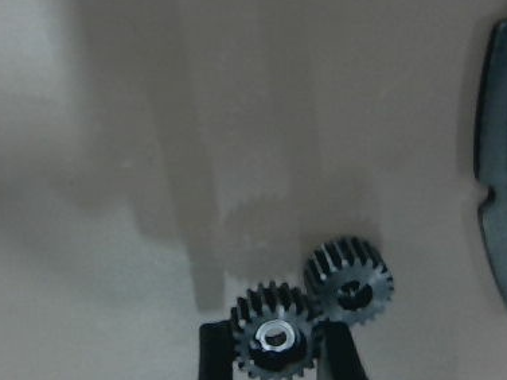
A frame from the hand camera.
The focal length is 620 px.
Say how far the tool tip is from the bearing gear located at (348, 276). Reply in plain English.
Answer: Distance from the fingertips to the bearing gear located at (348, 276): 0.029 m.
